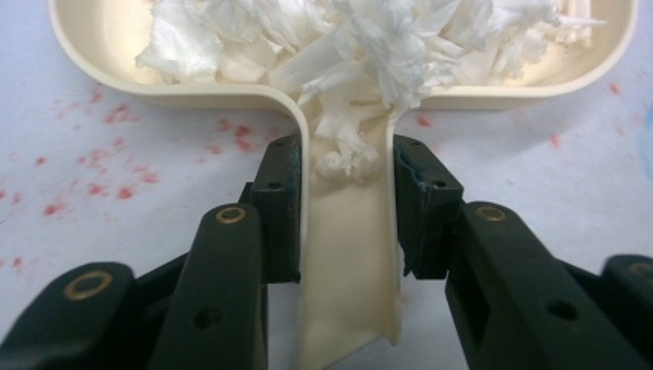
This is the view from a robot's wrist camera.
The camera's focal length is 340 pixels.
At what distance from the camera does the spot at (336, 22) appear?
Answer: Seen from the camera, the spot at (336, 22) lies at a depth of 9.0cm.
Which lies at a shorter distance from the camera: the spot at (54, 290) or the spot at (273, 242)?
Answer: In the comparison between the spot at (54, 290) and the spot at (273, 242), the closer to the camera is the spot at (54, 290).
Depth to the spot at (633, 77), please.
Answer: The spot at (633, 77) sits 11.9cm from the camera.
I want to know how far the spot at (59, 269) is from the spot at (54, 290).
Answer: As the crow flies, the spot at (59, 269) to the spot at (54, 290) is 7.9cm.
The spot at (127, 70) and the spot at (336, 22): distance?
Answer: The direct distance between the spot at (127, 70) and the spot at (336, 22) works out to 6.8cm.
